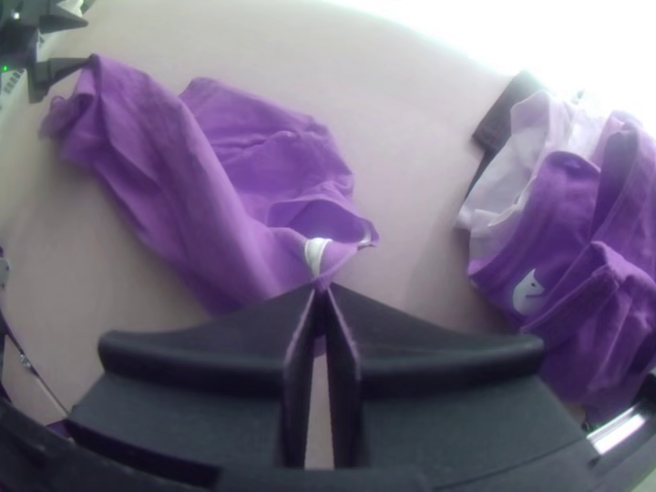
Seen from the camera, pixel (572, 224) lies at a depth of 0.164 meters.
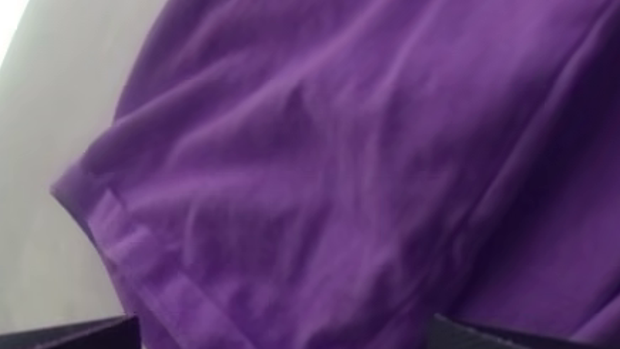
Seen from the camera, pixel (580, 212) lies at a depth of 0.111 meters.
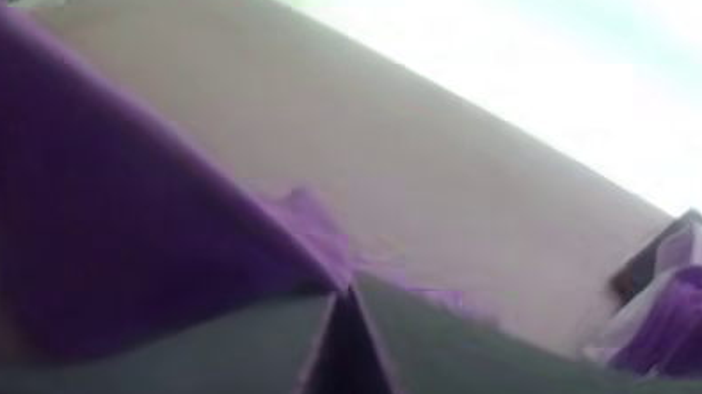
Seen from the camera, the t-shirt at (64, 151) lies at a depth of 0.126 meters.
